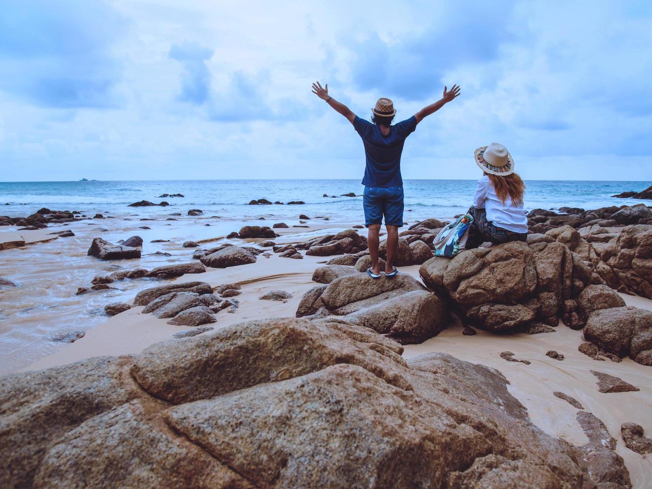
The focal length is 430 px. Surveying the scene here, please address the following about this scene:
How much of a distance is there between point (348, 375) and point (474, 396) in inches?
50.2

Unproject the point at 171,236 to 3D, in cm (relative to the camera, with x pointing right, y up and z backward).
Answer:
(-607, 30, -1687)

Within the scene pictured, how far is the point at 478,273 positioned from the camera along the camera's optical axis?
560cm

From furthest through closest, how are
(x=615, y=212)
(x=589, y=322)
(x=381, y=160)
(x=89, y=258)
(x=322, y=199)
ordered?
(x=322, y=199) → (x=615, y=212) → (x=89, y=258) → (x=381, y=160) → (x=589, y=322)

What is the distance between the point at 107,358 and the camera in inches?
91.0

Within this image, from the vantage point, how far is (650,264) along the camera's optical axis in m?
6.70

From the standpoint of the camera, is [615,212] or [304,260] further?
[615,212]

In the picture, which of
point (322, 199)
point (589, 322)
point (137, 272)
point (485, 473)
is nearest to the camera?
point (485, 473)

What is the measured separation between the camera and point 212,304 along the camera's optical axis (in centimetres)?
700

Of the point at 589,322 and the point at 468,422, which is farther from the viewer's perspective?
the point at 589,322

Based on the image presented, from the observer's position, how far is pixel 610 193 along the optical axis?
6177 cm

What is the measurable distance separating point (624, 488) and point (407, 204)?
3682 centimetres

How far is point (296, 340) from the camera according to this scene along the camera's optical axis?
2.34 meters

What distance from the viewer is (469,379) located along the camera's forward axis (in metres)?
3.40

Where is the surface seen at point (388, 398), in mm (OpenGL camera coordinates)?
(304, -746, -2068)

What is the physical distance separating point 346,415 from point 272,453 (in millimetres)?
354

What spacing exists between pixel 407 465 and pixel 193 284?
22.7 feet

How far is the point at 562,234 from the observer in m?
8.34

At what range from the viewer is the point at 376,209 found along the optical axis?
627 cm

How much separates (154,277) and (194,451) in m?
8.24

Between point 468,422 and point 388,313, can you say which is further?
point 388,313

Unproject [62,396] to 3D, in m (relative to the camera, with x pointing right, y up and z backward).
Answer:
(-1.18, -0.68, -1.92)

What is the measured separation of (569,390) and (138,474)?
12.5 feet
